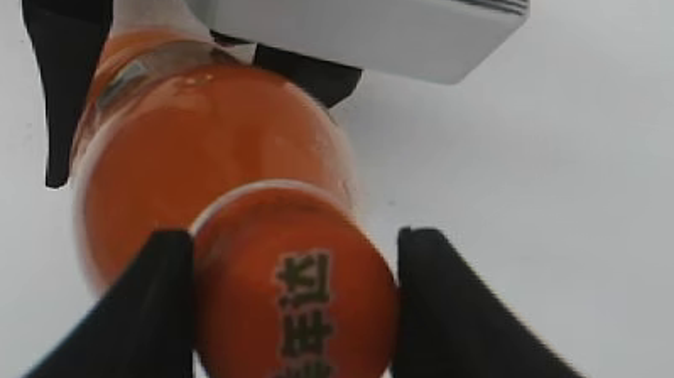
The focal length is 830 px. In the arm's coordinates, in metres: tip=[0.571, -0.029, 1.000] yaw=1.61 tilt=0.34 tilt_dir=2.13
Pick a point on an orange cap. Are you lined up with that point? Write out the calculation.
Orange cap: at (294, 323)
Going straight down, the gripper lands at: (298, 294)
Gap right in the picture: about -0.005 m
Gap up in the picture: about 0.002 m
Picture right, in the arm's axes = (cos(yaw), sin(yaw)) = (cos(1.61), sin(1.61)) = (-0.039, 0.999)
Picture up, in the arm's axes = (-sin(yaw), cos(yaw)) = (-0.999, -0.039)
Move = gap right * picture right + gap up * picture up = -0.005 * (-0.039, 0.999) + 0.002 * (-0.999, -0.039) = (-0.002, -0.005) m
New position = tip + move = (0.571, -0.029) + (-0.002, -0.005) = (0.569, -0.034) m
Length of the move = sqrt((-0.002)^2 + (-0.005)^2) = 0.005 m
Lined up (within 0.02 m)? 0.005 < 0.02, so yes
